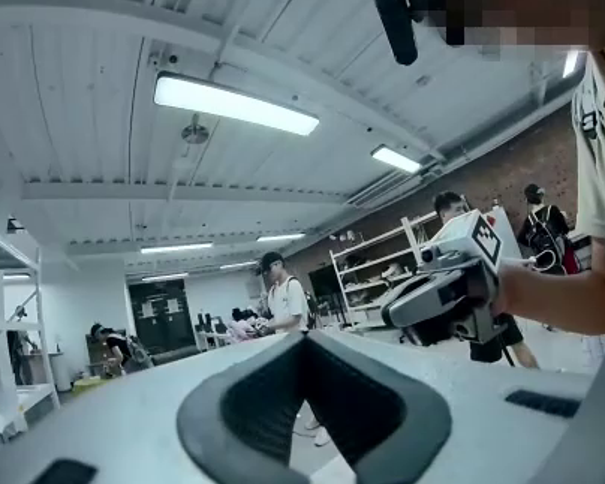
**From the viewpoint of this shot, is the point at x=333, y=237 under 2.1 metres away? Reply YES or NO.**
NO.

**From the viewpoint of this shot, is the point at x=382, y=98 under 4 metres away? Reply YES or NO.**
YES.

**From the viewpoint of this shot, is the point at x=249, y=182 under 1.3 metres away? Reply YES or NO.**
NO.

